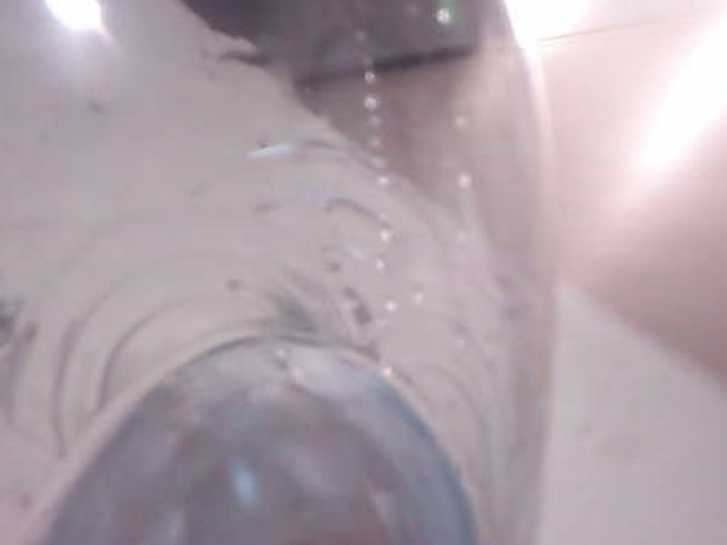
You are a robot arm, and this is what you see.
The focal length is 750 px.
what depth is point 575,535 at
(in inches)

Maybe 11.0 inches.

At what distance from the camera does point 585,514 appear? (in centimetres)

Depth: 28.7 centimetres.

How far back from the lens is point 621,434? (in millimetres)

Estimated at 324 millimetres.

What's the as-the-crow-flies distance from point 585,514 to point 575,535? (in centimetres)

1.2 centimetres or so.

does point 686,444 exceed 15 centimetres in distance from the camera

yes

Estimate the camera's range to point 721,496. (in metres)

I'd estimate 0.316 metres.

